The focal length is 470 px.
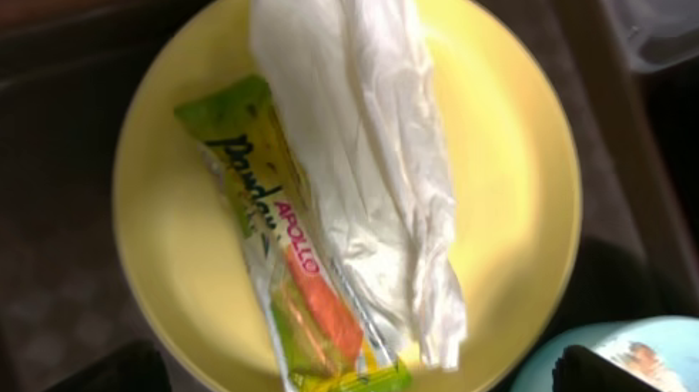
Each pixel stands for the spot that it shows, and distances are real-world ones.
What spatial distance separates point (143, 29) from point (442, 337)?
176 mm

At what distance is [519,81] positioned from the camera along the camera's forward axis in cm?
20.3

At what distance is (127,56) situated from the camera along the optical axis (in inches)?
7.62

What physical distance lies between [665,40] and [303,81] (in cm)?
18.4

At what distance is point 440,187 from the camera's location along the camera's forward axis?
0.618 ft

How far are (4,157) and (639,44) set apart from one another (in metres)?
0.289

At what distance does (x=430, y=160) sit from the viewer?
0.617 ft

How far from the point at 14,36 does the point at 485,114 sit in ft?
0.651

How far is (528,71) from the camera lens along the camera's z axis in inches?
7.88

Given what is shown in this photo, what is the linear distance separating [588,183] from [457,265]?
7.9cm

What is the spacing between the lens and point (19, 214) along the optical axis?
0.182 metres

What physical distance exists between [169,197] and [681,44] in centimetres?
25.2

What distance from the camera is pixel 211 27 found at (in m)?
0.181

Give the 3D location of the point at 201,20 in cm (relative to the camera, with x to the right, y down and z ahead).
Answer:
(-5.6, -6.7, 17.9)

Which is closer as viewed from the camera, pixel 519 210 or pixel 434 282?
pixel 434 282

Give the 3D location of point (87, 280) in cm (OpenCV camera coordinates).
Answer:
(-10.3, 3.3, 18.4)

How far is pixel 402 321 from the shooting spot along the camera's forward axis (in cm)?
18.9

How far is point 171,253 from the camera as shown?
182 millimetres

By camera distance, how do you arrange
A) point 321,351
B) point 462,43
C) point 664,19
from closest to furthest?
1. point 321,351
2. point 462,43
3. point 664,19

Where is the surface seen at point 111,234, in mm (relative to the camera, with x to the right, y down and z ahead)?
(-95, 15, 187)

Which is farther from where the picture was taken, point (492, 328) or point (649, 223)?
point (649, 223)

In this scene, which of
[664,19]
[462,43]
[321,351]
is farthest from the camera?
[664,19]

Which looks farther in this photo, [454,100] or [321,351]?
[454,100]
